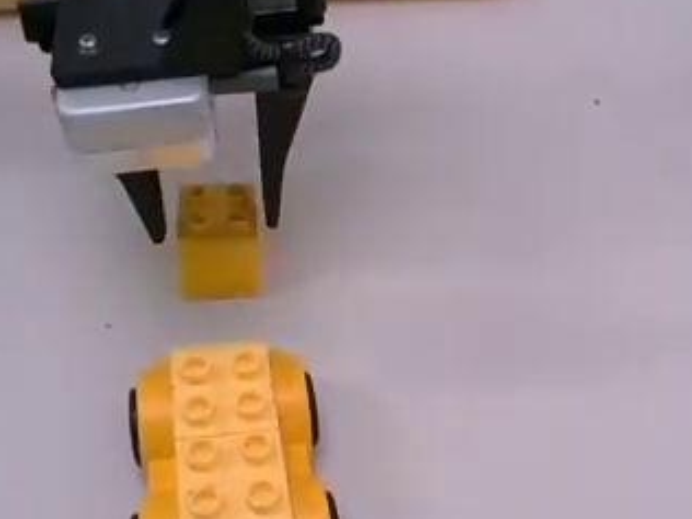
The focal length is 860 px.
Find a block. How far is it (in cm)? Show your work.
Position in the image: (222, 241)
Opposite edges: (220, 182), (220, 298)
Span in pixels = 298 - 182 = 116 px
Real span ~ 4.9 cm
Distance from the camera = focal length * real span / span in pixels = 860 * 4.9 / 116 = 36.3 cm
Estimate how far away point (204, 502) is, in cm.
24.1
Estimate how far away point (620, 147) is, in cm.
43.3
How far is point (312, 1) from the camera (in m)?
0.293
